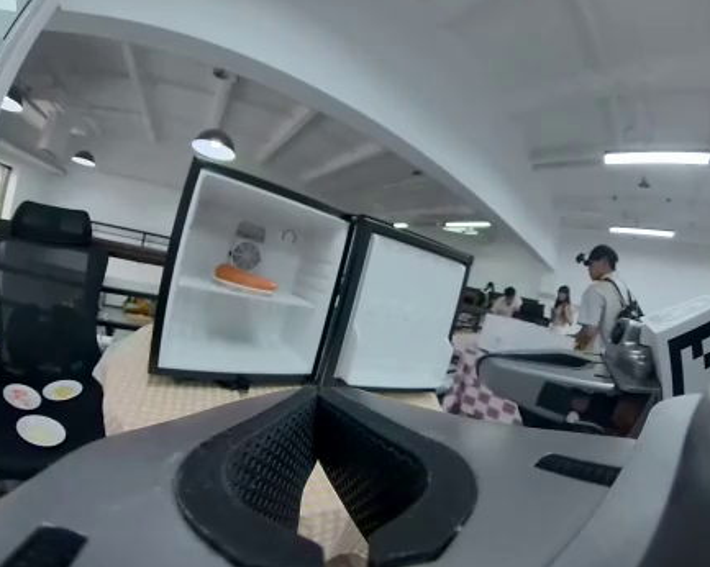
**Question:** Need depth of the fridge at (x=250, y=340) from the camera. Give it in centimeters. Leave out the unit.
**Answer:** 70.2

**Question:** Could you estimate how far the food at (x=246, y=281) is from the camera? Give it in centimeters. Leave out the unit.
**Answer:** 56.4

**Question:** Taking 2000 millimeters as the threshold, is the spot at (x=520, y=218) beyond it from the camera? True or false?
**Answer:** true

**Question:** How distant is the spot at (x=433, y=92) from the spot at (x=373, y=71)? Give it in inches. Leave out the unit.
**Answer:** 29.4

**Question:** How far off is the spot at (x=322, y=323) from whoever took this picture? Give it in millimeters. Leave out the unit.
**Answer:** 635

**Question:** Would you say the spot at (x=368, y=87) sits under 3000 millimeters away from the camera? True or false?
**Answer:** true

